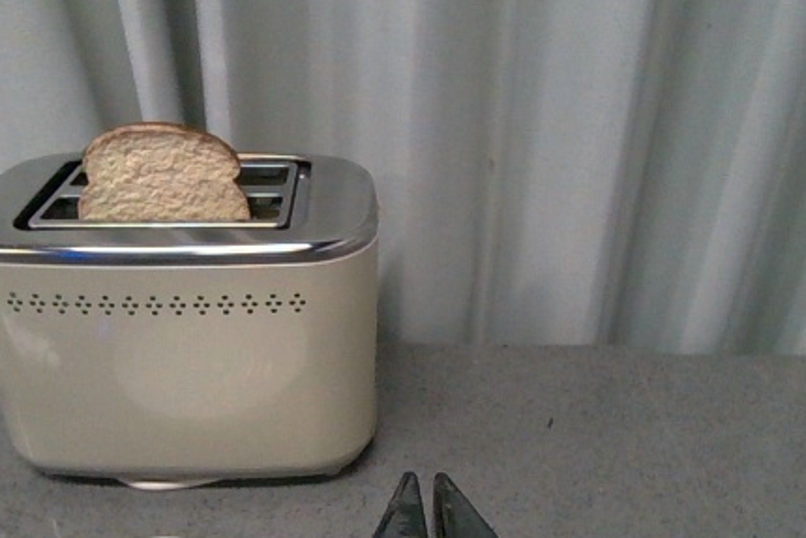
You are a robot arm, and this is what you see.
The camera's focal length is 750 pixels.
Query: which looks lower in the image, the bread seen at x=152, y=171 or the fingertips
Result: the fingertips
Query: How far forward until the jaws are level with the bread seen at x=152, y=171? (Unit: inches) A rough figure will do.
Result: 14 in
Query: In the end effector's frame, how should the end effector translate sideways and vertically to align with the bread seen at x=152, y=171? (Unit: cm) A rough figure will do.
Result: left: 12 cm; down: 7 cm
